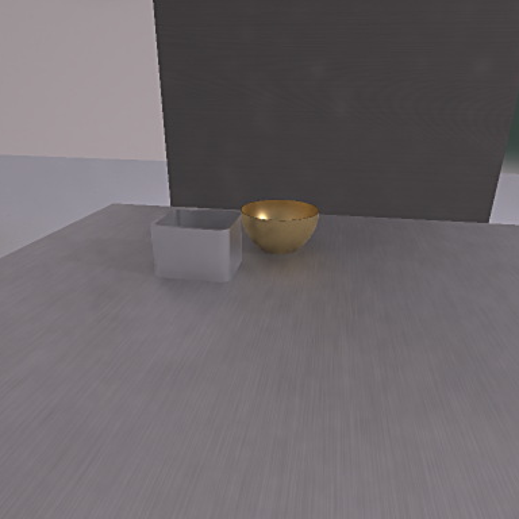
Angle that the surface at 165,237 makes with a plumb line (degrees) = 0
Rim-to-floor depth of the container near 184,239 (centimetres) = 6.1
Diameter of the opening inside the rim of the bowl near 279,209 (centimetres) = 11.2
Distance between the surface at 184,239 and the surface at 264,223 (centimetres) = 11.5
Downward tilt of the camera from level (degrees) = 23
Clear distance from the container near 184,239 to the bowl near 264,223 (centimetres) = 1.6
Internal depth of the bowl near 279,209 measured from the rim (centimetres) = 4.9
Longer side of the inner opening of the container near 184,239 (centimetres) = 8.7
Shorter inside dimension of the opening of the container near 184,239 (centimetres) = 7.2
